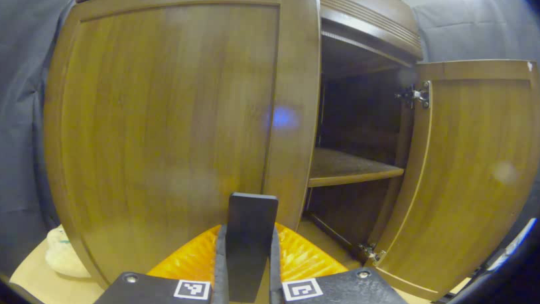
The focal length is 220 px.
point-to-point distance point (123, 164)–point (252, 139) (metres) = 0.116
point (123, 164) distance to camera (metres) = 0.152
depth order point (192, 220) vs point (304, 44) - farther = point (192, 220)
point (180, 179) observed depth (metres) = 0.156
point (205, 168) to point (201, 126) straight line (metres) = 0.036
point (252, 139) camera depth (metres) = 0.153
